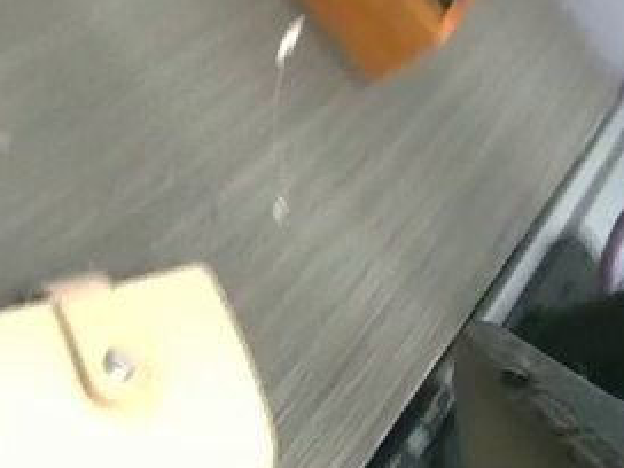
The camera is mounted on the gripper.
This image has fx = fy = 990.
Say whether pixel <492, 418> is located less than 5.7 cm from the camera that shot this. No
What's the depth of pixel <606, 386> in this frame? Approximately 42.5 cm
Pixel <76, 352> and pixel <345, 67>: which of them is farther from the lens? Pixel <345, 67>
What's the z-distance of pixel <487, 180> from the camera? Approximately 49.9 cm
Guess how far pixel <414, 430> is from the lens. Approximately 39.7 cm
What is the distance between the camera and pixel <379, 219>? Approximately 42.8 cm
Please compute the straight-line distance between pixel <345, 67> and pixel <414, 430>. Approximately 16.4 cm
